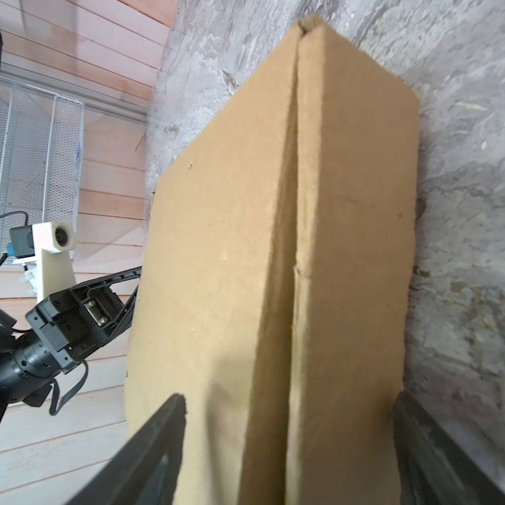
Work out how much the end effector should move sideways and vertically to point at the tan cardboard paper box at (280, 237). Measure in cm. Use a full sentence.
For the TCP to aim directly at the tan cardboard paper box at (280, 237), the required in-plane correction is 0.1 cm to the left and 5.3 cm up.
How much distance separates the camera from the tan cardboard paper box at (280, 237)? Measure in cm. Use a full sentence.
The camera is separated from the tan cardboard paper box at (280, 237) by 8.0 cm.
